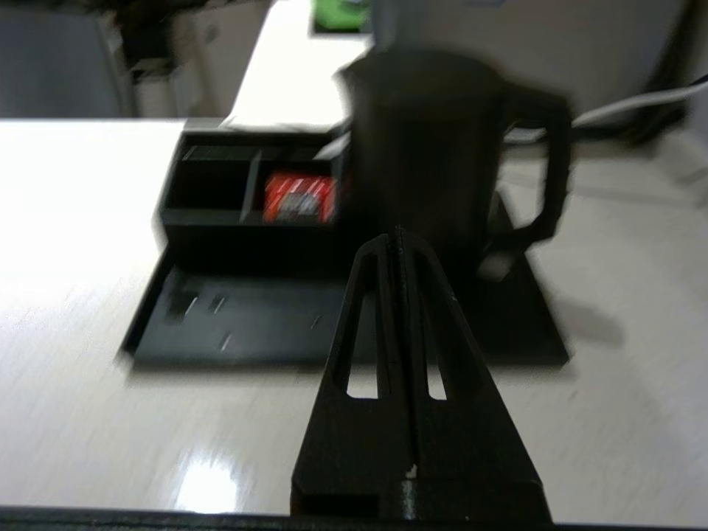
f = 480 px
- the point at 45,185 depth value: 55.2 centimetres
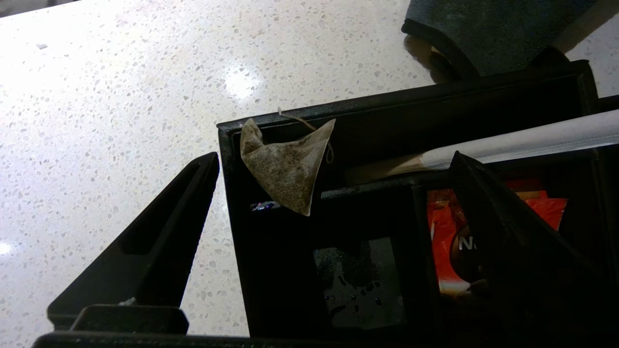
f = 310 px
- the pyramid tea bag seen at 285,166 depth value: 12.2 centimetres
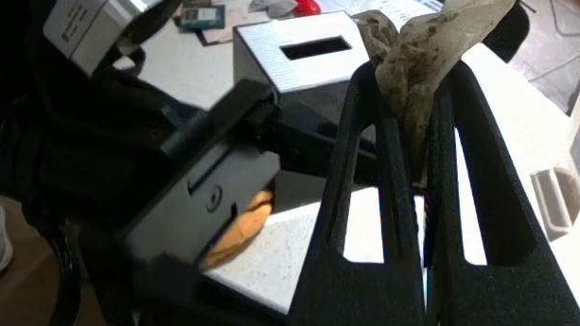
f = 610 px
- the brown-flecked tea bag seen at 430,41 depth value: 11.4 centimetres
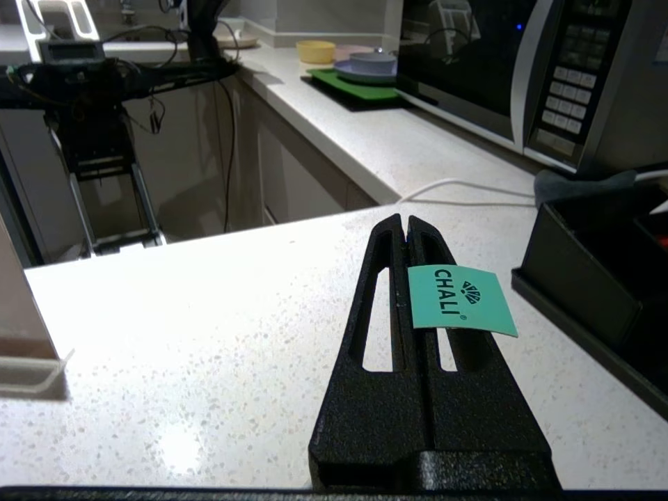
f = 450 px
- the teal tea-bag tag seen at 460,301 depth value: 9.0 centimetres
